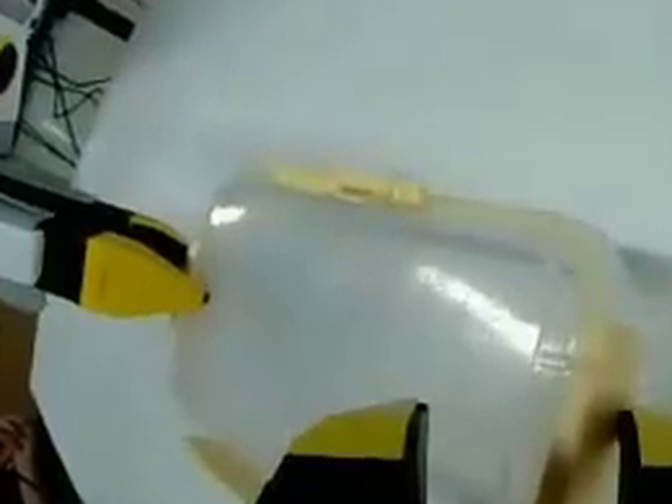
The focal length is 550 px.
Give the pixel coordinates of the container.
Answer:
(399, 345)

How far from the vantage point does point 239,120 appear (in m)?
0.382

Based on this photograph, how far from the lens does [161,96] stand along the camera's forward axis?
0.518 meters

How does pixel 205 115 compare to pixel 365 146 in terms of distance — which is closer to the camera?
pixel 365 146

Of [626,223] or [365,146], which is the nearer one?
[626,223]

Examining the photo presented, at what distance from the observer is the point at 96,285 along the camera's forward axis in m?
0.188

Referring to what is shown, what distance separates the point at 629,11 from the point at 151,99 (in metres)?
0.479

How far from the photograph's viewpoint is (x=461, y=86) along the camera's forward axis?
0.241m

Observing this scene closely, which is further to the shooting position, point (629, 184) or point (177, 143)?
point (177, 143)

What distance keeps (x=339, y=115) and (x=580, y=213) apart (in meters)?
0.157

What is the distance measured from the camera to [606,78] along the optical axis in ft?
0.617

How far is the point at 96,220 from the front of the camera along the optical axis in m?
0.227

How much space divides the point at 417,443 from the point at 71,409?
1.813 feet

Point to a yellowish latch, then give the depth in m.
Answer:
[593,422], 0.105 m

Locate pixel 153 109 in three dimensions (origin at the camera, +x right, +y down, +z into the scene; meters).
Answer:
(-0.192, -0.133, 0.525)

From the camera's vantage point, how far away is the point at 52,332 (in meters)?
0.628

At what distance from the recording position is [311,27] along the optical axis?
348mm

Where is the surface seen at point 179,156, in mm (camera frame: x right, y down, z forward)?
(-134, -74, 442)

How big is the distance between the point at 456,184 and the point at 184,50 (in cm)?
39.0
